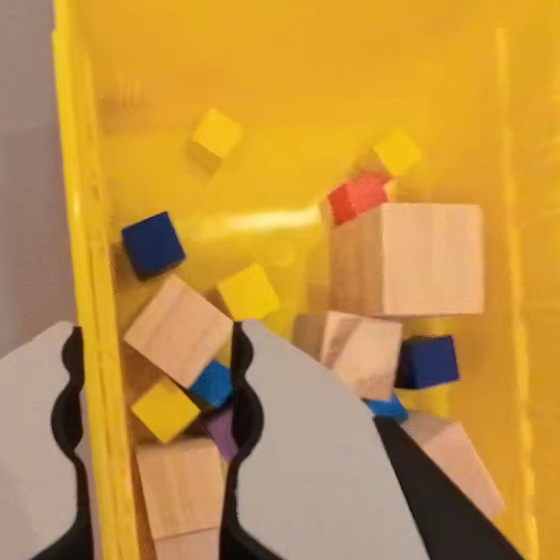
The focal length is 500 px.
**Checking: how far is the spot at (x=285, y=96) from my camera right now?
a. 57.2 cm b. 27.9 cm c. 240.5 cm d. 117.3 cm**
b

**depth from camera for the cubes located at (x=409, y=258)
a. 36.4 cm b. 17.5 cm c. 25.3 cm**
c

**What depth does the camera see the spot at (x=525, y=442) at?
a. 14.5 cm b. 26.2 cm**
b

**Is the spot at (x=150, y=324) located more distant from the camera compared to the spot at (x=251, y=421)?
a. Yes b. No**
a

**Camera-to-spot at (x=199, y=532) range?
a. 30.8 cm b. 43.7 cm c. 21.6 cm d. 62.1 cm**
c

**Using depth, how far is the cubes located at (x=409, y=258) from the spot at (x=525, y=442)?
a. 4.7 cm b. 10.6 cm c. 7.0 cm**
b

